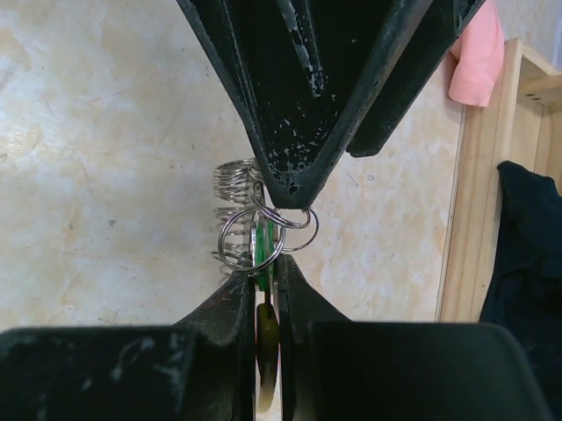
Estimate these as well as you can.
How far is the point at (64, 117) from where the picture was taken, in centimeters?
18.8 centimeters

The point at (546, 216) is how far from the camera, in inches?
12.8 inches

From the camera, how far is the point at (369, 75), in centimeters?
7.0 centimeters

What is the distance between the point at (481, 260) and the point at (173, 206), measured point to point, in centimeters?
34.0 centimeters

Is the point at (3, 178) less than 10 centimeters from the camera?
nope

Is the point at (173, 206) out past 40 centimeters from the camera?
nope

